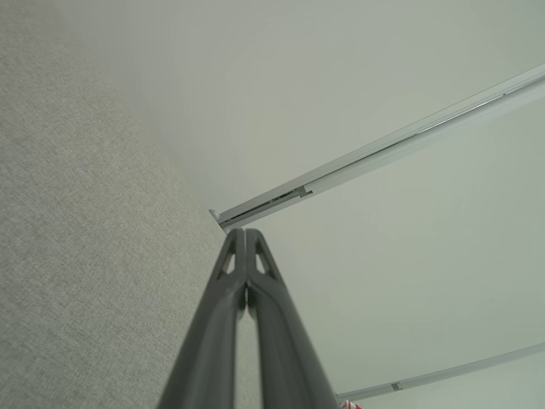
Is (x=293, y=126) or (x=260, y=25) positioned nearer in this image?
(x=260, y=25)

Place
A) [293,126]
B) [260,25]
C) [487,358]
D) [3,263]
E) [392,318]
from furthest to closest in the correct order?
[487,358]
[392,318]
[293,126]
[260,25]
[3,263]

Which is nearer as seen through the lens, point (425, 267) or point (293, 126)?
point (293, 126)

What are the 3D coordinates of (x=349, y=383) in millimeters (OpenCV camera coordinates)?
(337, 784, 1194)

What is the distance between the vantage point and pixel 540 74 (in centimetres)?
64.8

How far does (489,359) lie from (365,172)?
1.036 m

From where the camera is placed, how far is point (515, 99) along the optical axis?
0.675 meters

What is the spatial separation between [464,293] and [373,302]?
30.6cm

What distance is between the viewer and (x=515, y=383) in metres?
1.133

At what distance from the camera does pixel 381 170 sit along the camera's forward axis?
752 mm

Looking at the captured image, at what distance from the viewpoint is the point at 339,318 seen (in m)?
1.004

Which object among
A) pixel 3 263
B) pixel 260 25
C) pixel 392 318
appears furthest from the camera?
pixel 392 318

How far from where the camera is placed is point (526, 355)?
111.5cm

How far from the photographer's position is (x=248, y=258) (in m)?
0.088

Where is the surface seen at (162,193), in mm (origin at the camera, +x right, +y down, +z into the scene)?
(-128, -12, 314)

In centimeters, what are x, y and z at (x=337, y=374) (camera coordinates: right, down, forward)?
(27.7, 72.6, 116.3)

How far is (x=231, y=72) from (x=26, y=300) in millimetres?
601

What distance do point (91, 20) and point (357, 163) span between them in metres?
0.688

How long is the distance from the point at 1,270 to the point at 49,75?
186 millimetres

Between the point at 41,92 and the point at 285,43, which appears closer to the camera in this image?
the point at 41,92

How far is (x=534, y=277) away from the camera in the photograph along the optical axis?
0.940 m

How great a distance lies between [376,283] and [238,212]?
0.518 metres

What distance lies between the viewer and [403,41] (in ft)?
2.017
